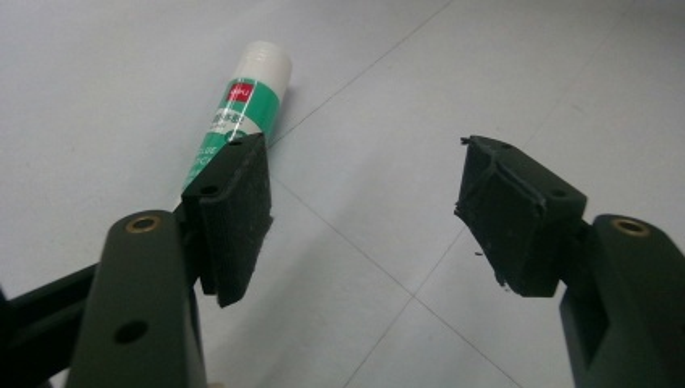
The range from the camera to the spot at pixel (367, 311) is 13.5 centimeters.
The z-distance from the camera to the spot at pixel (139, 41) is 19.5 centimeters.
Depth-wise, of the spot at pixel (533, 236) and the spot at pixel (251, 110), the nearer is the spot at pixel (533, 236).
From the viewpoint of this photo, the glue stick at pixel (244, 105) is 14.6 centimeters away.
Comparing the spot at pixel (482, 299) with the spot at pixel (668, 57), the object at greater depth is the spot at pixel (668, 57).
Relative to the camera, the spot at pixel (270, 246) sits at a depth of 14.4 centimeters.
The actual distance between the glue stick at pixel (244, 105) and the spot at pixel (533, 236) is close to 11.8 centimeters.
